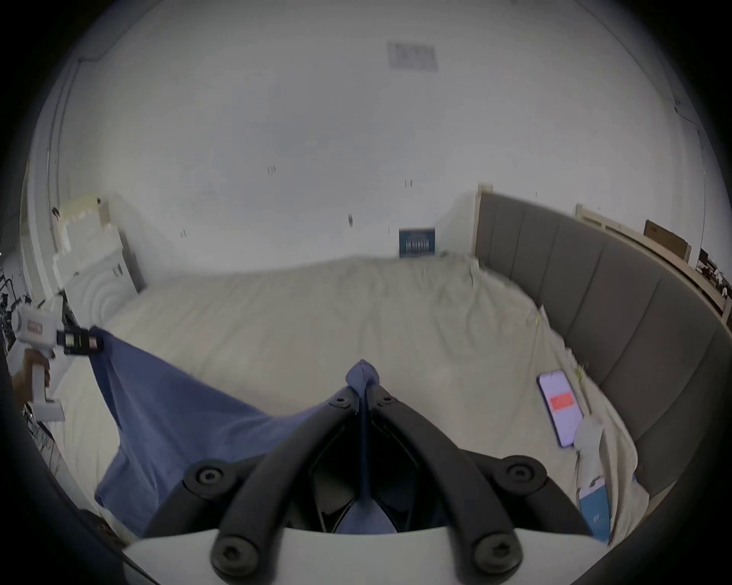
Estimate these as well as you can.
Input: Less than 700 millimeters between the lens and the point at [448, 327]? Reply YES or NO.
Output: YES
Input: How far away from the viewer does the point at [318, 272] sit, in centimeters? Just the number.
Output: 87.8
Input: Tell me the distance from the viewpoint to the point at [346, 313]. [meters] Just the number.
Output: 0.606
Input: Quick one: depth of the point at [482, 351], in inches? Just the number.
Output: 16.7
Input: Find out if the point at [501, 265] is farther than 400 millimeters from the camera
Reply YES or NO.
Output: YES
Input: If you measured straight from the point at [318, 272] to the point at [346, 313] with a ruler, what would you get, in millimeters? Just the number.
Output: 338
